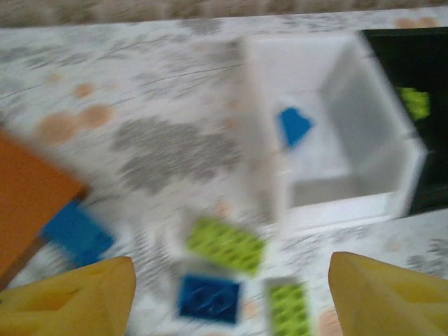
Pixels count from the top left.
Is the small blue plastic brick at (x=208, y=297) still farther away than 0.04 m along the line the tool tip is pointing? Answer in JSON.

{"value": true}

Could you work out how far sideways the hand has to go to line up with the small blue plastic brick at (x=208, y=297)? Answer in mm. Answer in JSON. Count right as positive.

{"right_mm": -16}

